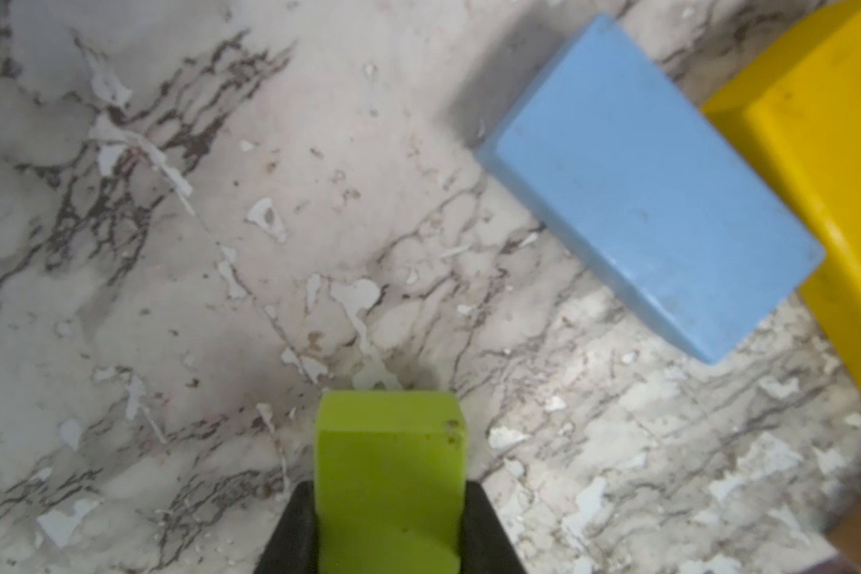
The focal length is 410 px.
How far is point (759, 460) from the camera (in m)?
0.101
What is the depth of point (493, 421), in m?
0.100
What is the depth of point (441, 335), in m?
0.096
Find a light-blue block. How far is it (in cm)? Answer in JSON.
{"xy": [605, 151], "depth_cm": 7.3}
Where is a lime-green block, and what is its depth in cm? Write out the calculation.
Location: (392, 439)
Edge pixels: (315, 508), (462, 508)
Apparent size = 462 - 315 = 147 px
True size: about 2.7 cm
Distance from the camera = focal length * true size / apparent size = 410 * 2.7 / 147 = 7.5 cm
